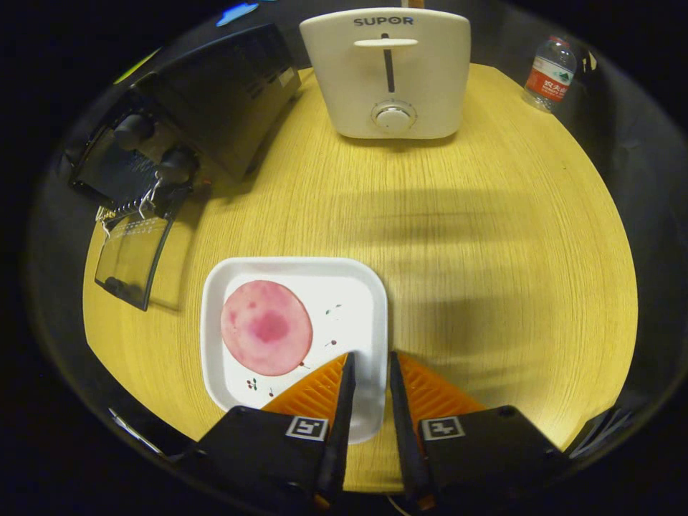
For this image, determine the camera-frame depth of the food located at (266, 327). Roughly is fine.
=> 6 inches.
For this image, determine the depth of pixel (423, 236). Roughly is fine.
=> 6 inches.
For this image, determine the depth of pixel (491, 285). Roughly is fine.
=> 5 inches.
